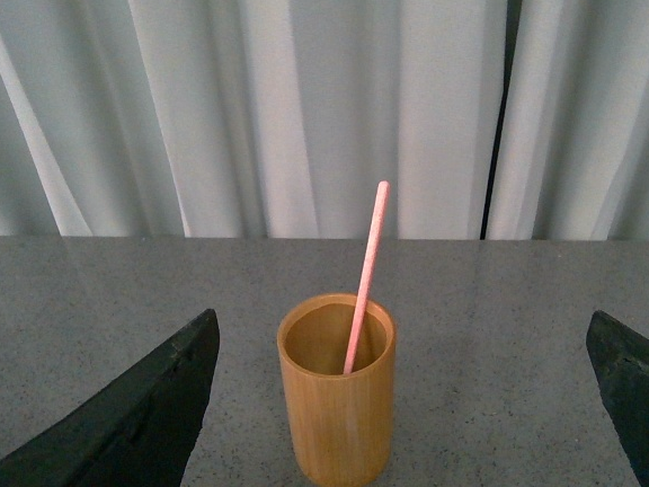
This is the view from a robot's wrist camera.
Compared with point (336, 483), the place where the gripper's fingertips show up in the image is higher.
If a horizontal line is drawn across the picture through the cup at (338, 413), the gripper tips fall above it.
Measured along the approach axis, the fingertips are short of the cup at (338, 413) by 112 millimetres.
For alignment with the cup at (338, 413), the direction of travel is left.
